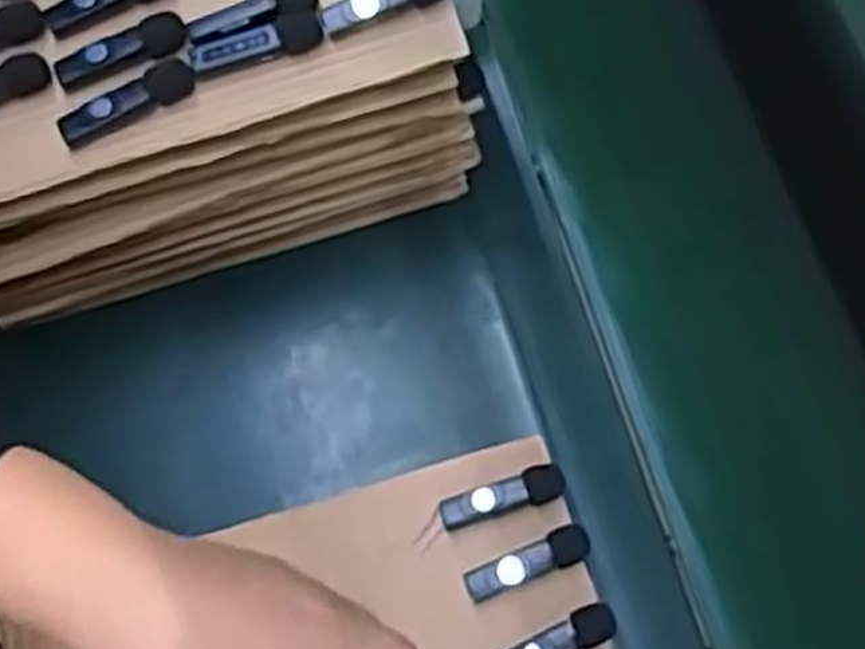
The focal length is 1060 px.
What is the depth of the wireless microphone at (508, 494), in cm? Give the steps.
Edges: (437, 518), (562, 476)
Real size parallel to the image plane: about 7.0 cm
Apparent size = sqrt((562 - 437)^2 + (518 - 476)^2) = 132 px
Depth = focal length * real size / apparent size = 1060 * 7.0 / 132 = 56.2 cm
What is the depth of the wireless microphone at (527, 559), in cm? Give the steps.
Edges: (465, 587), (587, 537)
Real size parallel to the image plane: about 6.7 cm
Apparent size = sqrt((587 - 465)^2 + (587 - 537)^2) = 132 px
Depth = focal length * real size / apparent size = 1060 * 6.7 / 132 = 53.8 cm
